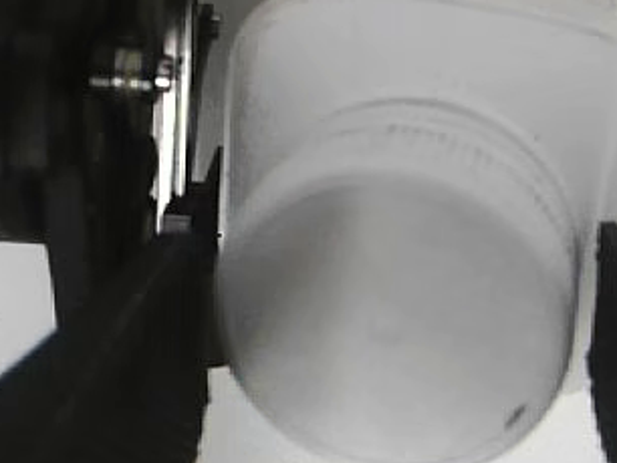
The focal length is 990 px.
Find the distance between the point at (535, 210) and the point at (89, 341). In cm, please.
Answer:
Going straight from the point at (535, 210) to the point at (89, 341) covers 4.7 cm.
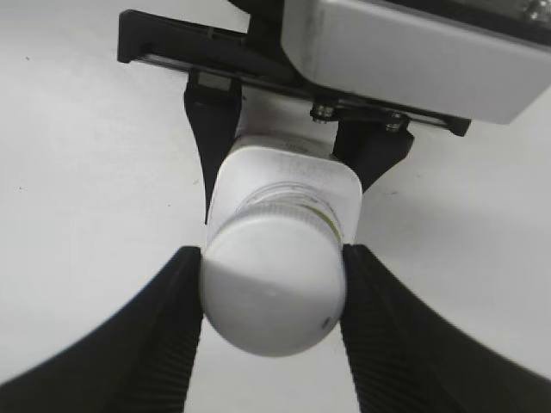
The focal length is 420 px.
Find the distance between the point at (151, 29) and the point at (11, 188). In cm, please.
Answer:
Going straight from the point at (151, 29) to the point at (11, 188) covers 13.7 cm.
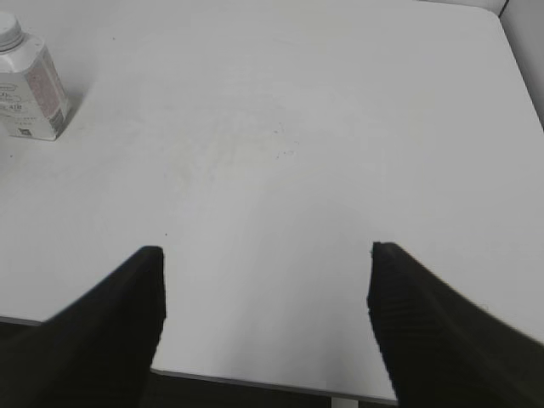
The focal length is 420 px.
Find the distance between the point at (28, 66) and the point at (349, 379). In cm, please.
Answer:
Going straight from the point at (28, 66) to the point at (349, 379) covers 37.0 cm.
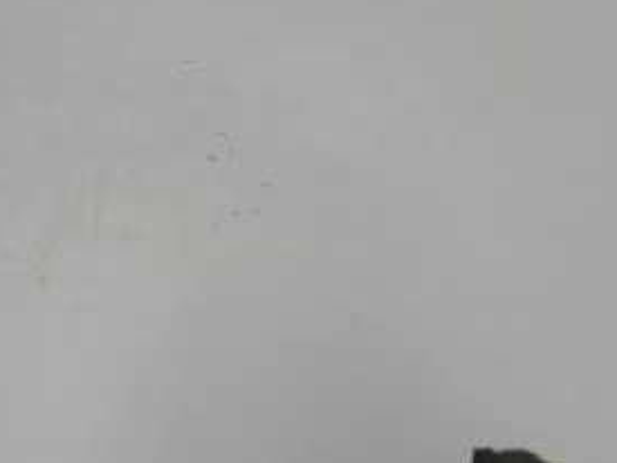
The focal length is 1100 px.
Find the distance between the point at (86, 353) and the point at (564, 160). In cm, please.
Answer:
Going straight from the point at (86, 353) to the point at (564, 160) covers 23.2 cm.
